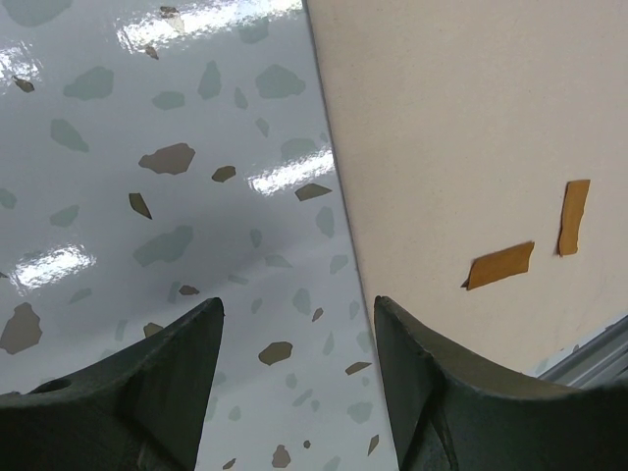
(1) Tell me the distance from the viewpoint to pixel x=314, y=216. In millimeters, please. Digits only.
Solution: 187
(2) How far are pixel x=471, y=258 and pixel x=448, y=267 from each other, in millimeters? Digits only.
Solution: 18
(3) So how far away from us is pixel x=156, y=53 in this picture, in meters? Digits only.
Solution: 0.137
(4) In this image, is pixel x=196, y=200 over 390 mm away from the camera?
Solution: No.
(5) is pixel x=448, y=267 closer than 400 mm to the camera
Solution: Yes.
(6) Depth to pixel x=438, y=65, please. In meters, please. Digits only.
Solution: 0.185
